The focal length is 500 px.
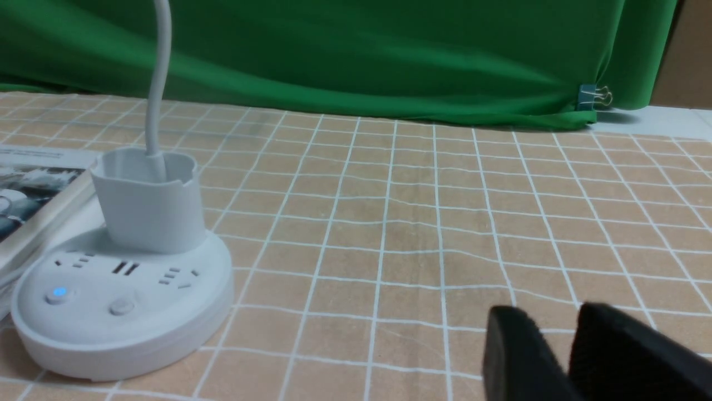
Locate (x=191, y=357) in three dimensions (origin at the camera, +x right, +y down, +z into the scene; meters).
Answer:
(-0.110, 0.093, 0.318)

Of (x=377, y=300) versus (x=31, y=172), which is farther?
(x=31, y=172)

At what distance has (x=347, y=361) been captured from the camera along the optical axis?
323 millimetres

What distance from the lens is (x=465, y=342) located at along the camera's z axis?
13.43 inches

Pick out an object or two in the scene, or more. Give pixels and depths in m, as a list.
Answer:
- lamp (122,300): 0.307 m

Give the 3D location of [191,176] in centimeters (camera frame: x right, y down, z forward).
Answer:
(-12.0, -2.2, 34.5)

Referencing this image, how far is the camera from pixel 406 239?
17.26 inches

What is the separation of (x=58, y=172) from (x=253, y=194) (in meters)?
0.175

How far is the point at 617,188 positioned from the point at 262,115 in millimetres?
433

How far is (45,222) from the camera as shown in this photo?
0.398 meters

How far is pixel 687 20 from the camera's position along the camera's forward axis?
62.7 cm

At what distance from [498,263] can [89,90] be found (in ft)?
2.009

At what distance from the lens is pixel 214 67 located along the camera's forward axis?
0.680 m

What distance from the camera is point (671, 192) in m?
0.533

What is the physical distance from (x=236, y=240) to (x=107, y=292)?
12.6 cm

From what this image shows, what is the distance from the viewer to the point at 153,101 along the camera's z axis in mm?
324

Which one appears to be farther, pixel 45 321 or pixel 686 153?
pixel 686 153

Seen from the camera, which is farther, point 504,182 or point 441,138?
point 441,138
